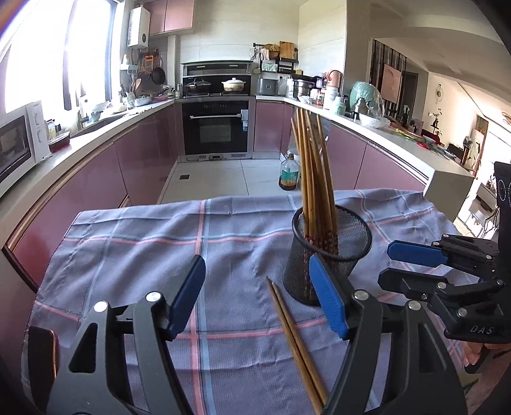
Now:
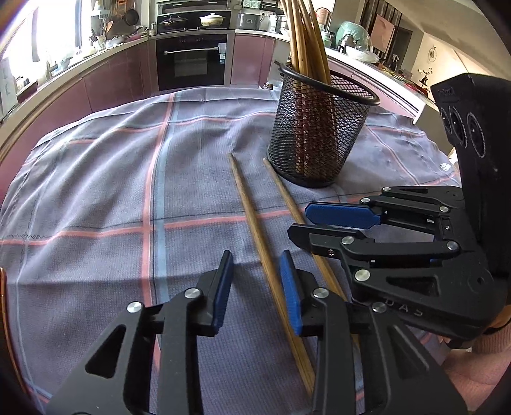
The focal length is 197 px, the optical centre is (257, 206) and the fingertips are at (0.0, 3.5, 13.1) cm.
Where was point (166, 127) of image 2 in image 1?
[200, 244]
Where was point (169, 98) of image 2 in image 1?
[200, 208]
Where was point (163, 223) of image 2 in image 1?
[206, 335]
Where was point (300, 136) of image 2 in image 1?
[307, 272]
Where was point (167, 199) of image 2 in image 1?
[208, 316]
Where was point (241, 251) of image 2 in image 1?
[259, 355]
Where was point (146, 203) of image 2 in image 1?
[192, 318]
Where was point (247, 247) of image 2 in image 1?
[263, 353]
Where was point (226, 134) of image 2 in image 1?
[250, 257]
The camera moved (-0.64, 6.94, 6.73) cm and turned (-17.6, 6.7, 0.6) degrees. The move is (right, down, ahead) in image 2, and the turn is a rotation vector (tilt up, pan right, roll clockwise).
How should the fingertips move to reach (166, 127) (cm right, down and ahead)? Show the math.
Same point in image 1: (200, 244)
Lens distortion: too large to triangulate
Estimated depth ≈ 21.1 cm
Right of the camera ≈ -11.2 cm
Down from the camera ≈ -9.8 cm
Offset = (right, down, depth) − fingertips = (-11.2, -9.8, 21.1) − (0.0, 3.5, 13.1) = (-11.2, -13.3, 8.0) cm
Would the fingertips close on that exact spot? no
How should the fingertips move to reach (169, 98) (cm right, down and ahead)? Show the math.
Same point in image 1: (200, 208)
Lens distortion: too large to triangulate
Estimated depth ≈ 24.6 cm
Right of the camera ≈ -13.3 cm
Down from the camera ≈ -16.5 cm
Offset = (right, down, depth) − fingertips = (-13.3, -16.5, 24.6) − (0.0, 3.5, 13.1) = (-13.3, -20.0, 11.5) cm
Would the fingertips close on that exact spot? no
